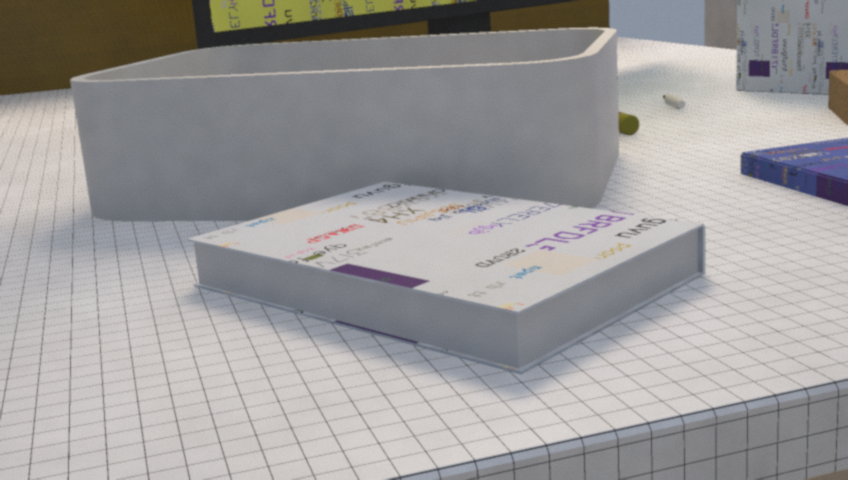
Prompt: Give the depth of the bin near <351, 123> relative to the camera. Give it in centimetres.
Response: 51.1 centimetres.

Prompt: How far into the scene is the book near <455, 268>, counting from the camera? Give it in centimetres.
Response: 36.4 centimetres.

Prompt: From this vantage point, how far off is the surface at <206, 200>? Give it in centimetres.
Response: 54.2 centimetres.

